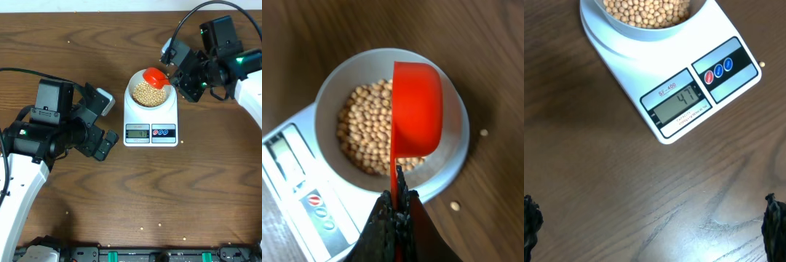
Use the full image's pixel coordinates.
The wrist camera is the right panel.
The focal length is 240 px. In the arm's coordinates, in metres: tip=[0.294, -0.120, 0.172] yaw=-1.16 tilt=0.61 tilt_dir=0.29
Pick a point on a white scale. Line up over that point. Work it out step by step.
White scale: pixel (638, 87)
Where the gripper would land: (639, 184)
Offset right in the image ≈ -0.004 m
Offset up in the image ≈ 0.106 m
Image right, in the arm's axes = (cos(yaw), sin(yaw)) = (cos(-1.16), sin(-1.16)) = (0.399, -0.917)
Image up, in the arm's axes = (-sin(yaw), cos(yaw)) = (0.917, 0.399)
Move = offset right × image right + offset up × image up = -0.004 × (0.399, -0.917) + 0.106 × (0.917, 0.399) = (0.096, 0.046) m
Goal = tip + move = (0.294, -0.120) + (0.096, 0.046) = (0.390, -0.074) m
Length of the move = √(0.096² + 0.046²) = 0.106 m
Already lined up (within 0.02 m)? 0.106 ≥ 0.02, so no
